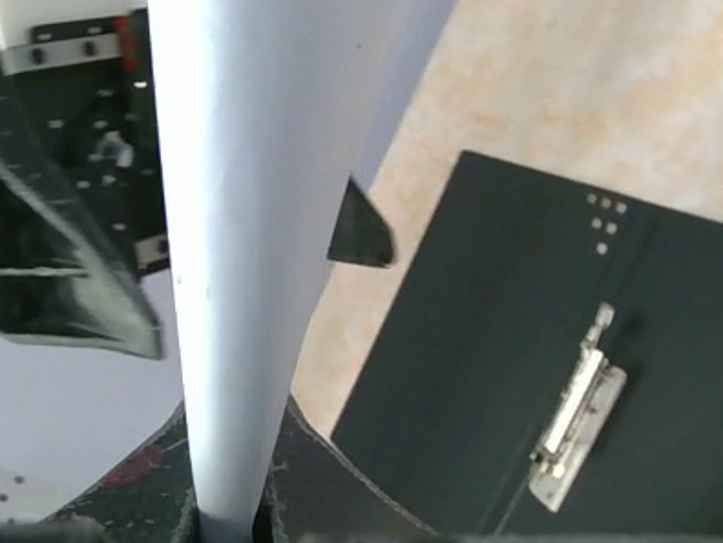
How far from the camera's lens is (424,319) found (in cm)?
71.8

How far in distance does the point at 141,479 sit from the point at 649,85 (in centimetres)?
55.9

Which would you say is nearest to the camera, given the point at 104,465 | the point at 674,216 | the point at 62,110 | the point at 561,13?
the point at 62,110

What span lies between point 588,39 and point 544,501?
35.7cm

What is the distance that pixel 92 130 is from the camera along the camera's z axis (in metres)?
0.281

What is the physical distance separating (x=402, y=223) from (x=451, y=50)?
189mm

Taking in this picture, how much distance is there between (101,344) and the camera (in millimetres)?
228

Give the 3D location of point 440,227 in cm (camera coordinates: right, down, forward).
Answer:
(7.1, -4.1, 74.2)

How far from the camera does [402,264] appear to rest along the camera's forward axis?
0.783 metres

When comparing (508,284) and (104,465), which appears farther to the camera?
(104,465)

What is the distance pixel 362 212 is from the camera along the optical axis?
0.895 feet

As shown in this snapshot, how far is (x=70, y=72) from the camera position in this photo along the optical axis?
27.6 centimetres

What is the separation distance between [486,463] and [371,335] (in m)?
0.224

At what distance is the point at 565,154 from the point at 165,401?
555 mm

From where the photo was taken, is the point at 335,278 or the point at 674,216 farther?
the point at 335,278

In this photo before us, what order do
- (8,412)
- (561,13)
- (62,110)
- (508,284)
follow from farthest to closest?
(8,412), (561,13), (508,284), (62,110)

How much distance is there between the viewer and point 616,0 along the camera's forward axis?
0.633m

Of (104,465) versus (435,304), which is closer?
(435,304)

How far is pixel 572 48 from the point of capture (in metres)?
0.661

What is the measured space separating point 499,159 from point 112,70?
463 millimetres

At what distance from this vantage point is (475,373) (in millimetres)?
636

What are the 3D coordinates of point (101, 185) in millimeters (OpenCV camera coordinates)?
(-94, -31, 276)

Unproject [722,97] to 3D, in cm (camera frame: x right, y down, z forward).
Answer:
(22.2, -10.8, 51.7)
